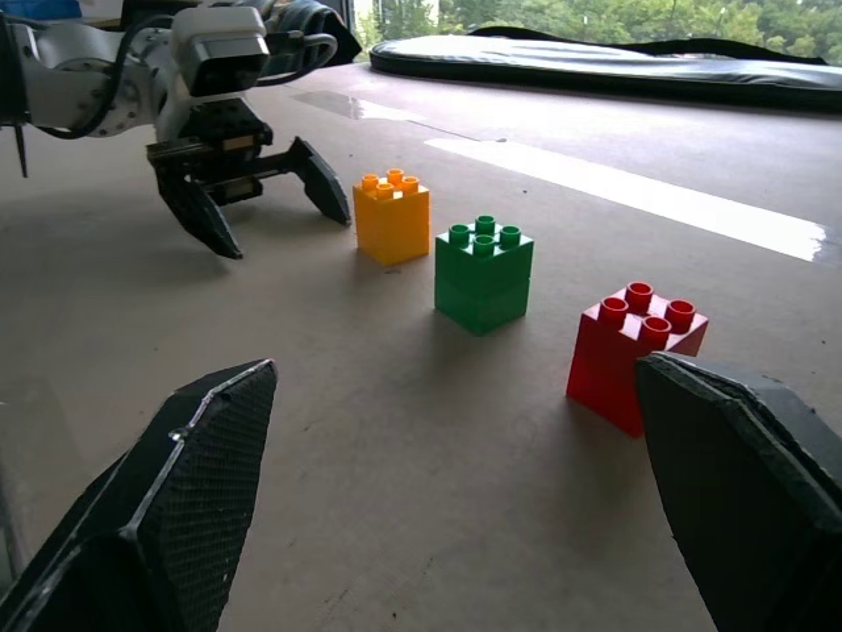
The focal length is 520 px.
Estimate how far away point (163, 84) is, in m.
0.33
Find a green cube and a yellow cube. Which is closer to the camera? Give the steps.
Green cube: at (483, 275), depth: about 21.7 cm
Yellow cube: at (391, 219), depth: about 27.7 cm
Compare the depths: 21.7 < 27.7
Closer to the camera: green cube
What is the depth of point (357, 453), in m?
0.18
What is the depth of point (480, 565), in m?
0.15
